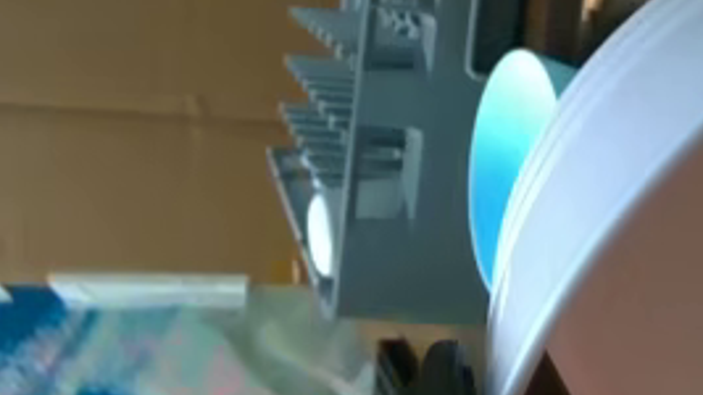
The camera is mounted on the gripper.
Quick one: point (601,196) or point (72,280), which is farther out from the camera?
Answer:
point (72,280)
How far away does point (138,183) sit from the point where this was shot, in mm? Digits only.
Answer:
1067
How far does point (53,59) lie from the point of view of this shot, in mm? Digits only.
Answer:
1012
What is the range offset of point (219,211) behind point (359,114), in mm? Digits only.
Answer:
575
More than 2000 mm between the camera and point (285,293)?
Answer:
Nope
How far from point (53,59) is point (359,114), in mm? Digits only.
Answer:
608
